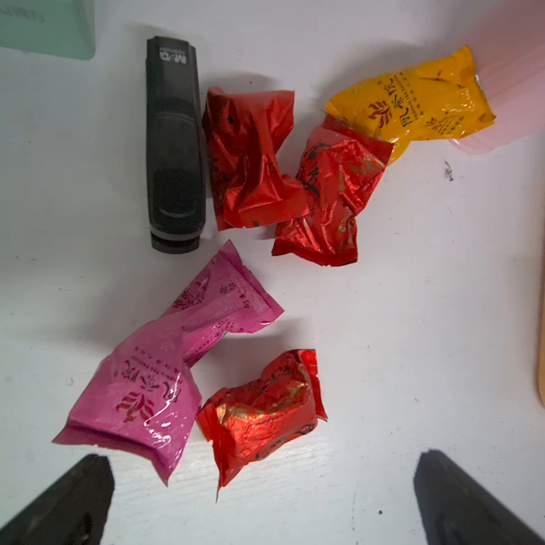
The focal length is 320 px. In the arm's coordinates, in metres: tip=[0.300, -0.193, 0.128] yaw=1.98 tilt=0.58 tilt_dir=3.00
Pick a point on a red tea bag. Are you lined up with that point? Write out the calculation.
Red tea bag: at (257, 415)
Spot straight below the gripper: (208, 371)
Offset right in the image ≈ 0.017 m
Offset up in the image ≈ -0.013 m
Image right, in the arm's axes = (cos(yaw), sin(yaw)) = (cos(1.98), sin(1.98)) = (-0.398, 0.917)
Image up, in the arm's axes = (-sin(yaw), cos(yaw)) = (-0.917, -0.398)
Move = offset right × image right + offset up × image up = 0.017 × (-0.398, 0.917) + (-0.013) × (-0.917, -0.398) = (0.005, 0.021) m
New position = tip + move = (0.300, -0.193) + (0.005, 0.021) = (0.305, -0.172) m
Distance to move = √(0.005² + 0.021²) = 0.022 m
Lined up (within 0.02 m)? 0.022 ≥ 0.02, so no
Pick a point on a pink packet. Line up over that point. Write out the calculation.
Pink packet: at (138, 405)
Spot straight below the gripper: (208, 371)
Offset right in the image ≈ -0.040 m
Offset up in the image ≈ 0.002 m
Image right, in the arm's axes = (cos(yaw), sin(yaw)) = (cos(1.98), sin(1.98)) = (-0.398, 0.917)
Image up, in the arm's axes = (-sin(yaw), cos(yaw)) = (-0.917, -0.398)
Move = offset right × image right + offset up × image up = -0.040 × (-0.398, 0.917) + 0.002 × (-0.917, -0.398) = (0.014, -0.037) m
New position = tip + move = (0.300, -0.193) + (0.014, -0.037) = (0.314, -0.230) m
Distance to move = √(0.014² + (-0.037)²) = 0.040 m
Lined up to begin with (within 0.02 m)? 0.040 ≥ 0.02, so no
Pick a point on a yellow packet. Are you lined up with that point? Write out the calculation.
Yellow packet: at (427, 101)
Spot straight below the gripper: (208, 371)
Offset right in the image ≈ 0.130 m
Offset up in the image ≈ 0.159 m
Image right, in the arm's axes = (cos(yaw), sin(yaw)) = (cos(1.98), sin(1.98)) = (-0.398, 0.917)
Image up, in the arm's axes = (-sin(yaw), cos(yaw)) = (-0.917, -0.398)
Move = offset right × image right + offset up × image up = 0.130 × (-0.398, 0.917) + 0.159 × (-0.917, -0.398) = (-0.198, 0.056) m
New position = tip + move = (0.300, -0.193) + (-0.198, 0.056) = (0.102, -0.137) m
Distance to move = √((-0.198)² + 0.056²) = 0.206 m
Lined up (within 0.02 m)? 0.206 ≥ 0.02, so no
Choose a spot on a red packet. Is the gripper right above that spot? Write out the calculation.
Red packet: at (260, 197)
Spot straight below the gripper: (208, 371)
Offset right in the image ≈ 0.022 m
Offset up in the image ≈ 0.097 m
Image right, in the arm's axes = (cos(yaw), sin(yaw)) = (cos(1.98), sin(1.98)) = (-0.398, 0.917)
Image up, in the arm's axes = (-sin(yaw), cos(yaw)) = (-0.917, -0.398)
Move = offset right × image right + offset up × image up = 0.022 × (-0.398, 0.917) + 0.097 × (-0.917, -0.398) = (-0.098, -0.018) m
New position = tip + move = (0.300, -0.193) + (-0.098, -0.018) = (0.202, -0.211) m
Distance to move = √((-0.098)² + (-0.018)²) = 0.100 m
Lined up (within 0.02 m)? 0.100 ≥ 0.02, so no
